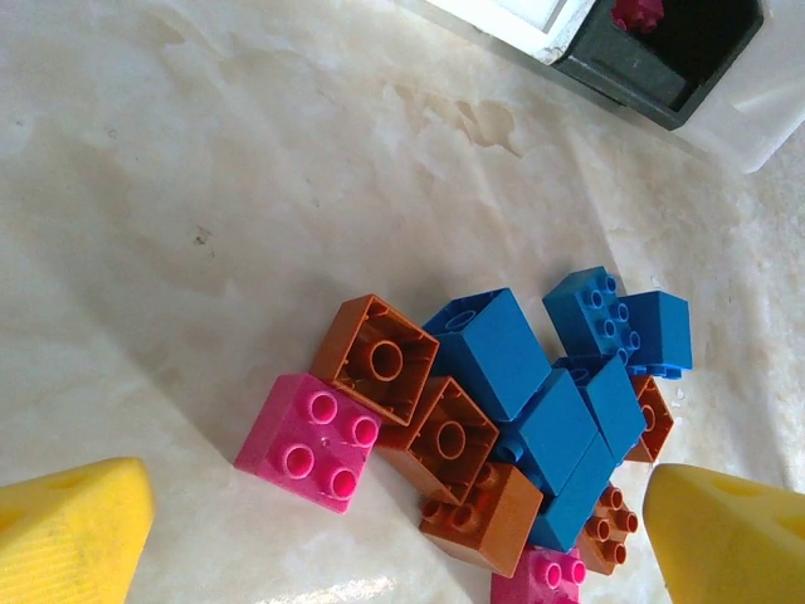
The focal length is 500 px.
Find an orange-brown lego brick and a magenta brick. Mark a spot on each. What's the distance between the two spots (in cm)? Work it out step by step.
Orange-brown lego brick: pixel (375, 355), depth ≈ 16.6 cm
Magenta brick: pixel (308, 443), depth ≈ 14.3 cm
Difference in the image plane ≈ 3.0 cm
Depth difference = 16.6 − 14.3 = 2.3 cm
Distance = √(difference in the image plane² + depth difference²) = √(3.0² + 2.3²) = 3.8 cm
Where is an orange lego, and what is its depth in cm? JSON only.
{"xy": [484, 531], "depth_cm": 16.1}
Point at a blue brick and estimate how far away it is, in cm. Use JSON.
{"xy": [491, 349], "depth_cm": 17.5}
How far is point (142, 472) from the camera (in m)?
0.092
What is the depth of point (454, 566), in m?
0.190
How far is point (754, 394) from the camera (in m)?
0.381
